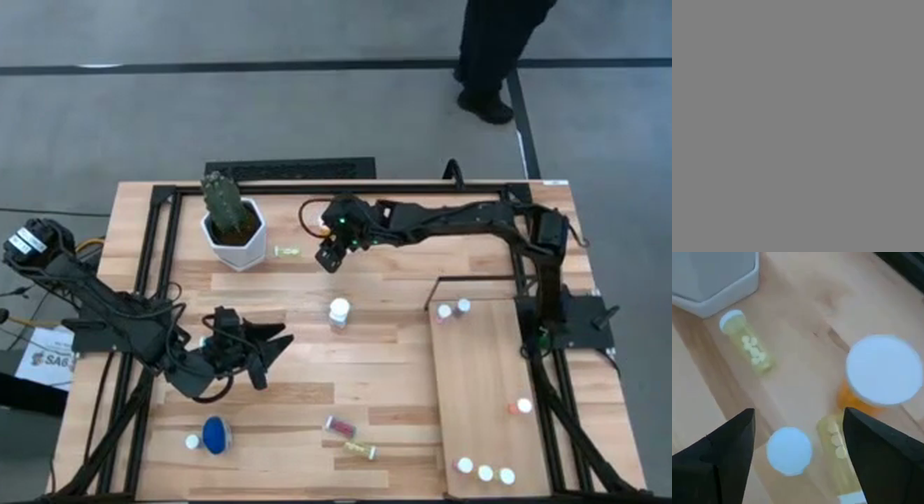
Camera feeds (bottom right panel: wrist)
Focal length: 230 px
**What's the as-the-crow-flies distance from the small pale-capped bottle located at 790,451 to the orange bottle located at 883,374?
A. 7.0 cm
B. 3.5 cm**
A

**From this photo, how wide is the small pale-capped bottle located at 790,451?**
2.7 cm

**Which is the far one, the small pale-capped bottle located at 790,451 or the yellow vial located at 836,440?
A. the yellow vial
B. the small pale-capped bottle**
A

